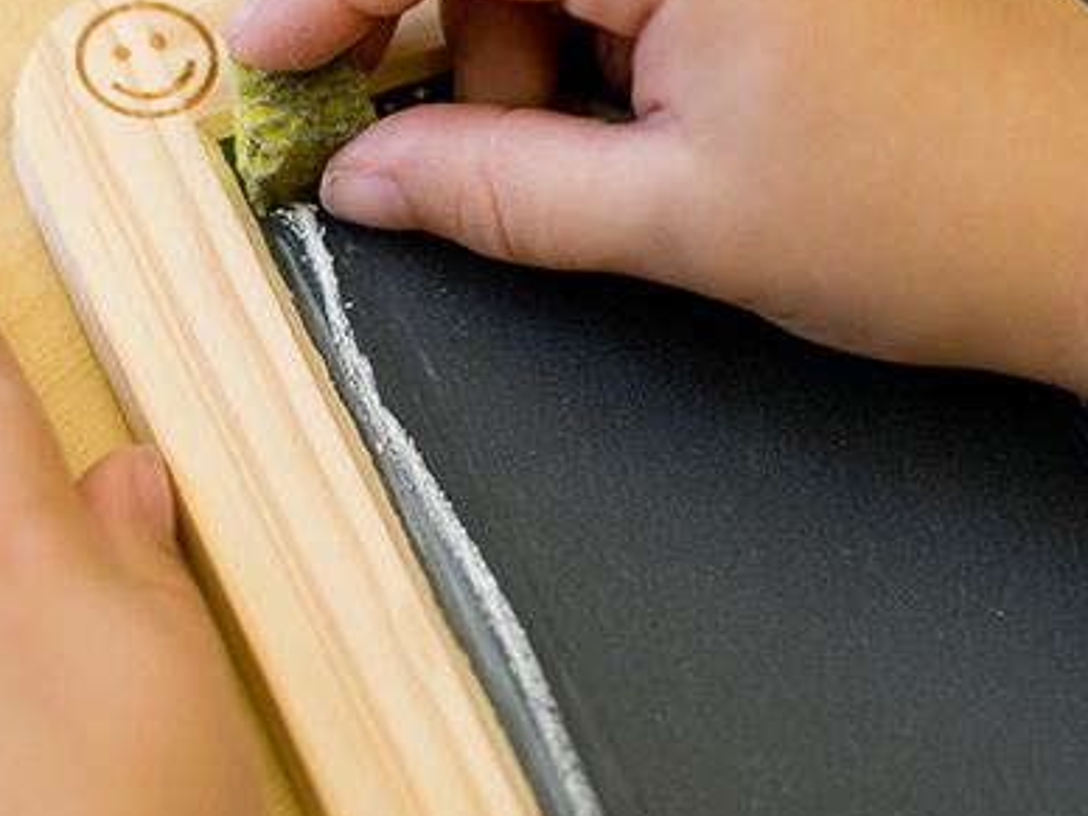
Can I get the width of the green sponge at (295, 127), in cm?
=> 1.4 cm.
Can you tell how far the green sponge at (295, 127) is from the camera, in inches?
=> 8.8 in.
